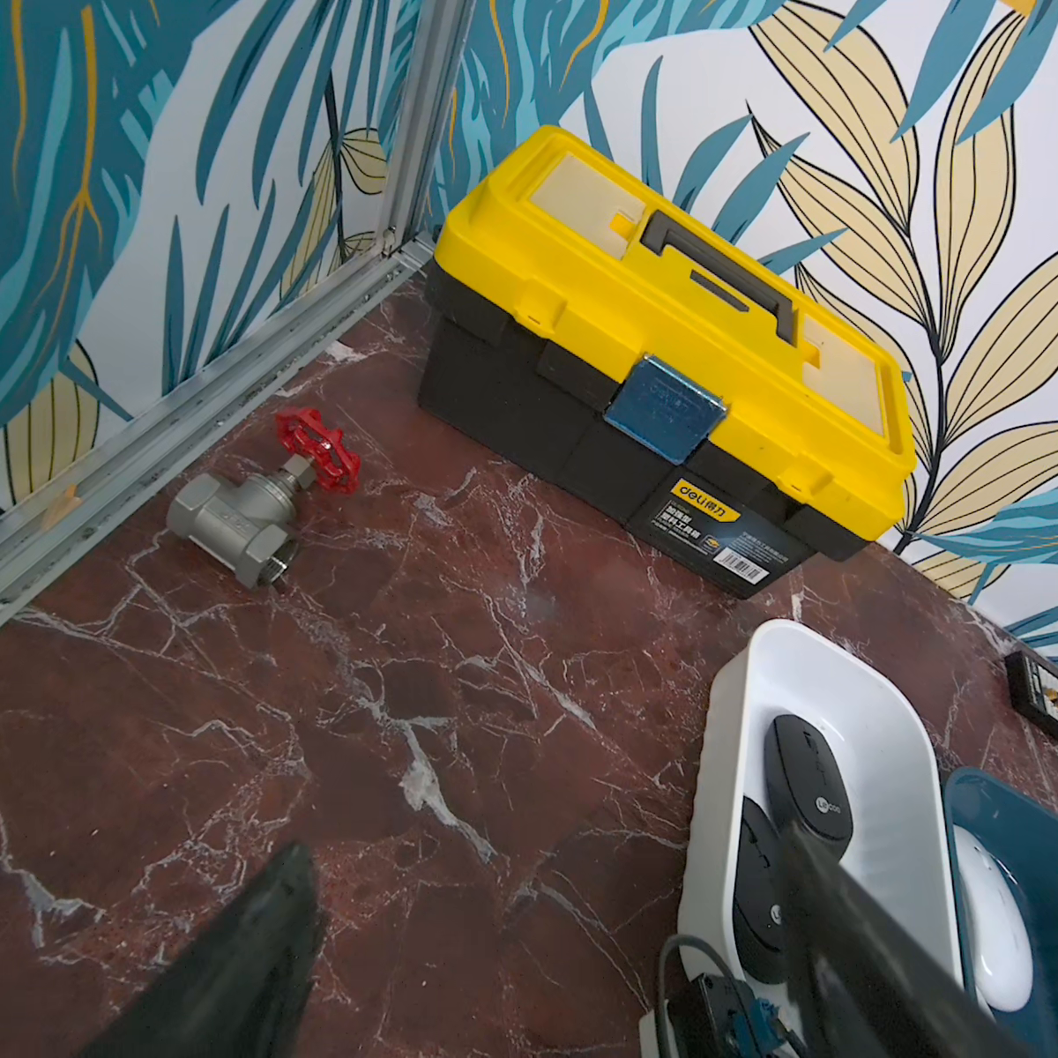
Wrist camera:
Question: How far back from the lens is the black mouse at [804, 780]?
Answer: roughly 42.3 cm

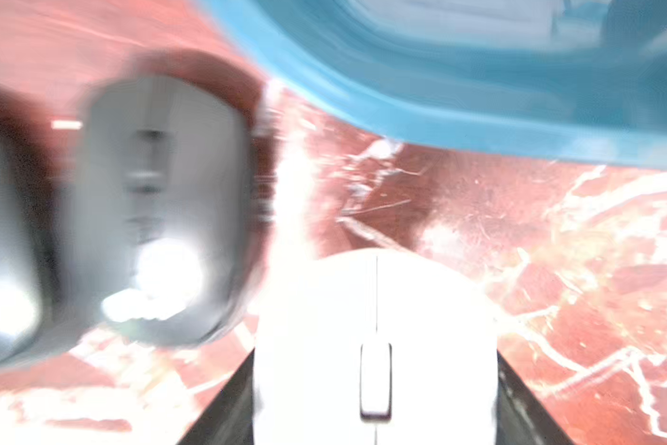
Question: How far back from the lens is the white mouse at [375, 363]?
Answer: roughly 6.8 cm

